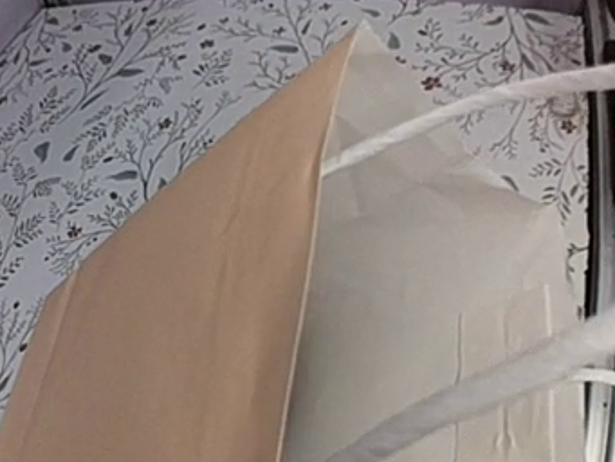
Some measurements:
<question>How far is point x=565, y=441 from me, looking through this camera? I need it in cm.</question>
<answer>33 centimeters</answer>
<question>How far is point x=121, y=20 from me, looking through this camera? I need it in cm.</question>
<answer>71 centimeters</answer>
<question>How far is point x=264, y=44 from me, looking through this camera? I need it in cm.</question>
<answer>62 centimeters</answer>
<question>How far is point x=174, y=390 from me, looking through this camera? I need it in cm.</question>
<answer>15 centimeters</answer>
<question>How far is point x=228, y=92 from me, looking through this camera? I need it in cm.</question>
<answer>58 centimeters</answer>
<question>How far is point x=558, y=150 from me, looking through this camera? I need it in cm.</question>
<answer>47 centimeters</answer>
